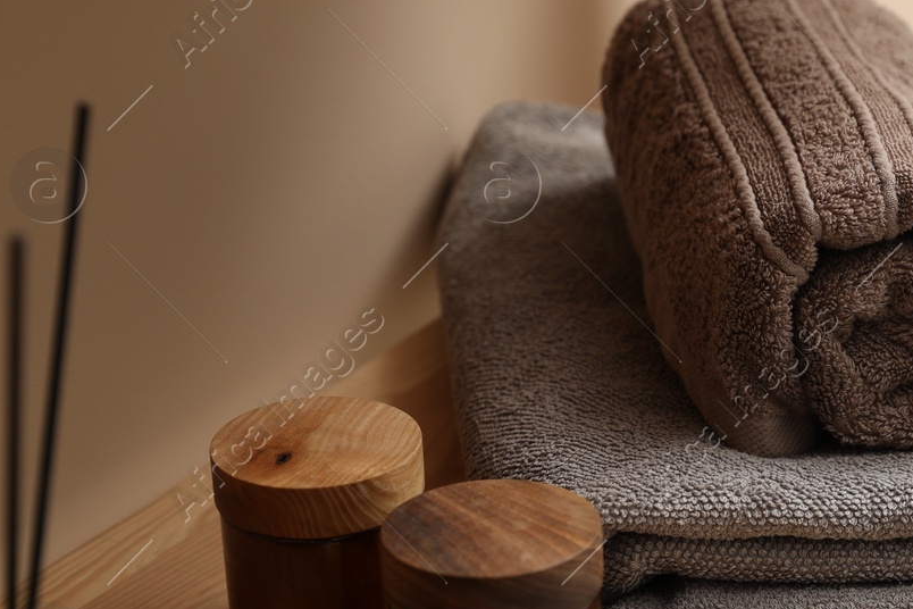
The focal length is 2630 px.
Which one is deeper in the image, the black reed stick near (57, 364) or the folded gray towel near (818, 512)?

the folded gray towel

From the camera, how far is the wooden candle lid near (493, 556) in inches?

~30.1 inches

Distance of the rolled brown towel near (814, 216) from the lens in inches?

~34.0 inches

